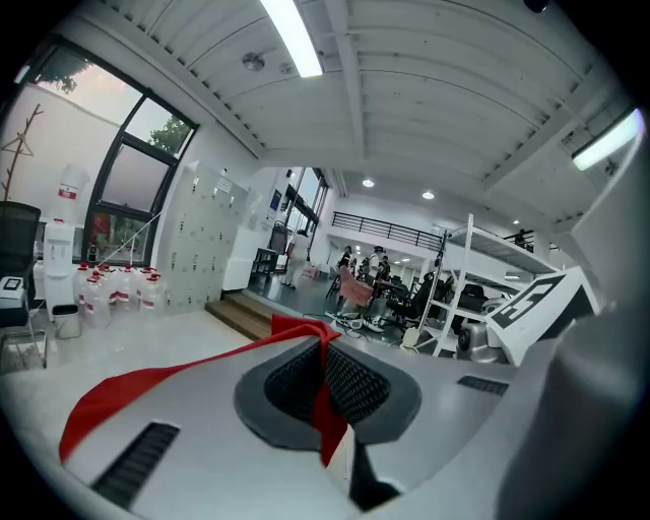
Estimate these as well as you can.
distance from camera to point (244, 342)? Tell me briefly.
Somewhere near 1.49 m.
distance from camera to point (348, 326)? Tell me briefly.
Somewhere near 1.99 m.
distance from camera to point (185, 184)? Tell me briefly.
Somewhere near 1.26 m.
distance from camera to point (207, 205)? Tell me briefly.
Somewhere near 1.51 m.
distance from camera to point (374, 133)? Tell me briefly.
Somewhere near 1.52 m.
